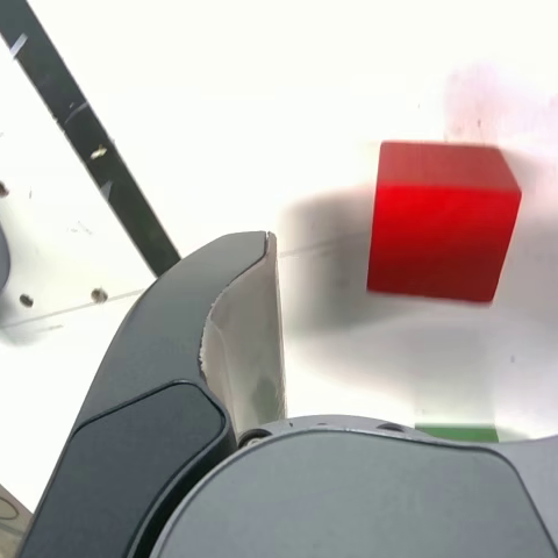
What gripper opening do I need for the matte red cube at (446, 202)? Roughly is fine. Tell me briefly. The matte red cube at (446, 202) is roughly 4 centimeters across.
